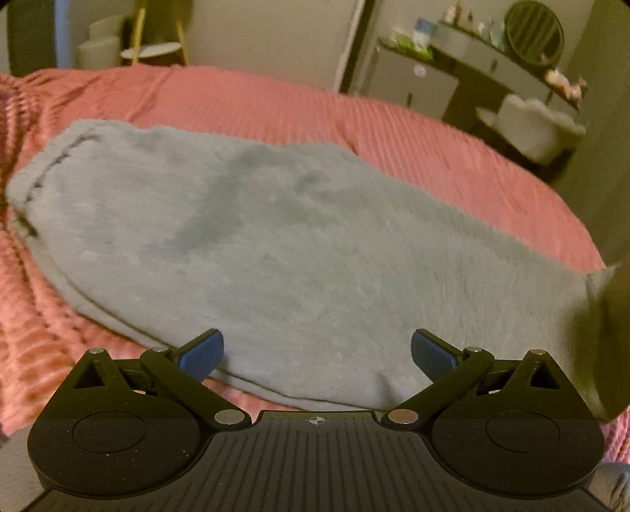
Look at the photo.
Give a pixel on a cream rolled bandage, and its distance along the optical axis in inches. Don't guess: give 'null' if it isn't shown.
null
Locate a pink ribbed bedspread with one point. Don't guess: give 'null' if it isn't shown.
(414, 130)
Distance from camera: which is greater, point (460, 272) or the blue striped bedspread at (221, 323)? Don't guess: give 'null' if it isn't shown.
null
